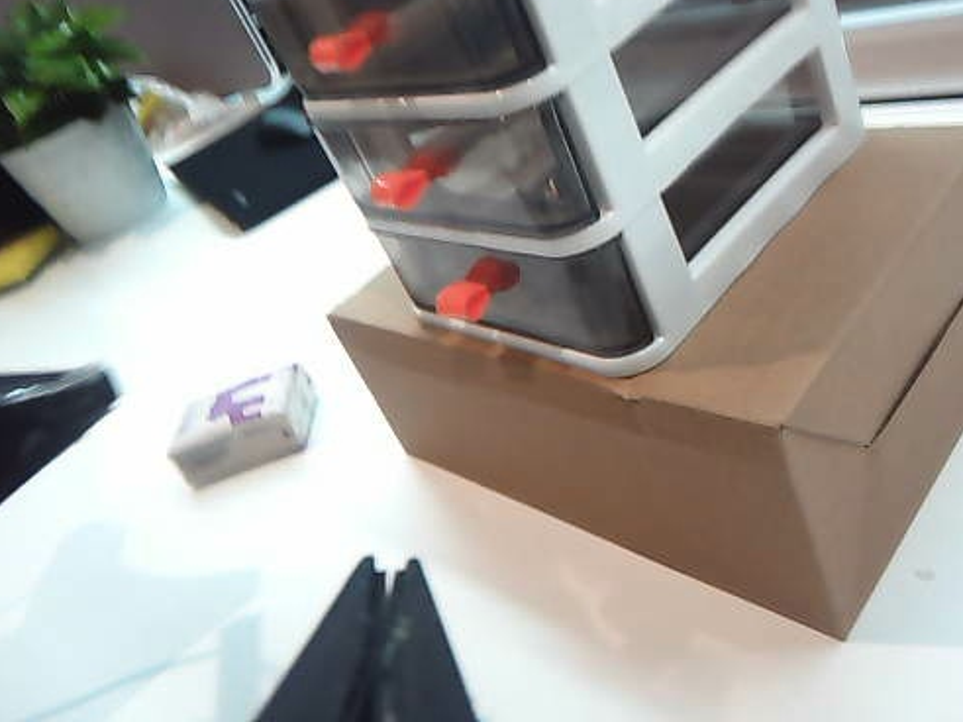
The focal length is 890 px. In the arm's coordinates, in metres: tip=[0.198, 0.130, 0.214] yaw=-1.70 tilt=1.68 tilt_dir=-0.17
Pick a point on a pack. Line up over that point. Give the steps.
Pack: at (244, 424)
Where the gripper would land: below the image
Offset right in the image ≈ -0.196 m
Offset up in the image ≈ 0.335 m
Image right, in the arm's axes = (cos(yaw), sin(yaw)) = (cos(-1.70), sin(-1.70)) = (-0.129, -0.992)
Image up, in the arm's axes = (-sin(yaw), cos(yaw)) = (0.992, -0.129)
Move = offset right * image right + offset up * image up = -0.196 * (-0.129, -0.992) + 0.335 * (0.992, -0.129) = (0.358, 0.151) m
Goal = tip + move = (0.198, 0.130) + (0.358, 0.151) = (0.556, 0.281) m
Distance to move = sqrt(0.358^2 + 0.151^2) = 0.389 m
Already lined up (within 0.02 m)? 0.389 >= 0.02, so no
